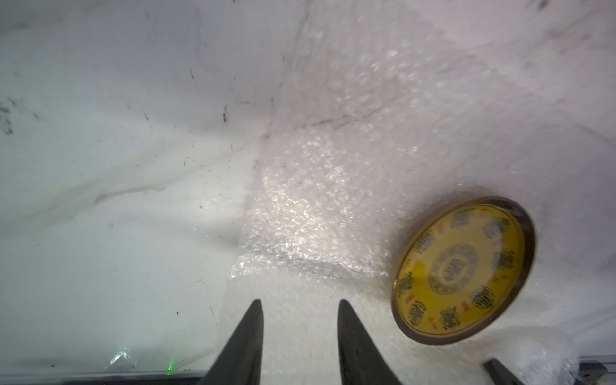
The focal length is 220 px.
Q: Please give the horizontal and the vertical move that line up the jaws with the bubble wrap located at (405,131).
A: Right: 7.1 cm, then up: 5.4 cm
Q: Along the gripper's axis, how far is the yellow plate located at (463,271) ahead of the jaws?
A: 9.3 cm
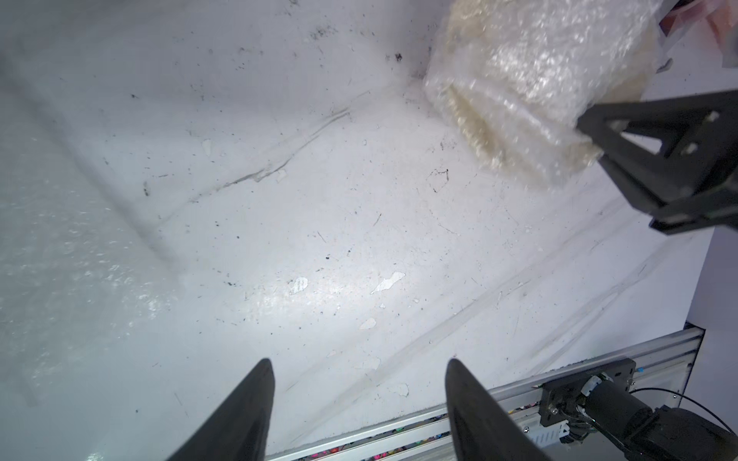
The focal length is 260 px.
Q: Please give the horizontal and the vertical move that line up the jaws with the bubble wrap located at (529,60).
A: Right: 10.0 cm, then up: 10.2 cm
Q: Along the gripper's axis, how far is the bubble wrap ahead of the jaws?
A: 12.1 cm
